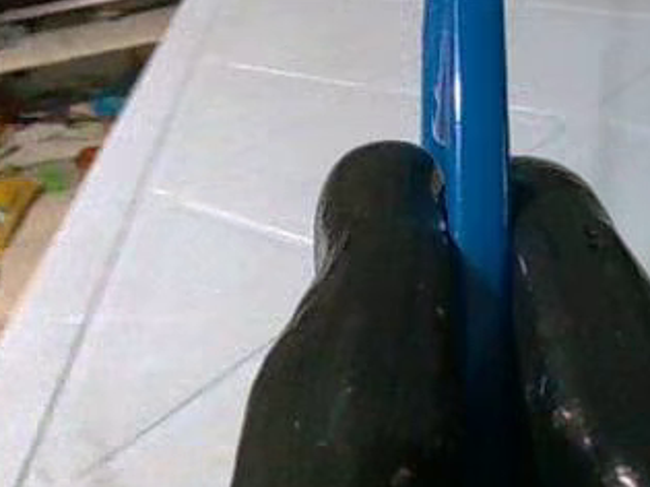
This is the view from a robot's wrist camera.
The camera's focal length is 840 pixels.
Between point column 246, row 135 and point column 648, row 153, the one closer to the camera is point column 648, row 153.
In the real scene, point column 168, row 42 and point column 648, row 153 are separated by 301 millimetres, point to point.
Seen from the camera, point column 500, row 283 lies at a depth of 75 millimetres.
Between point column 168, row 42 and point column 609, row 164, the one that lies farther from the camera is point column 168, row 42.
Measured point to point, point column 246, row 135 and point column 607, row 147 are 151 millimetres apart.
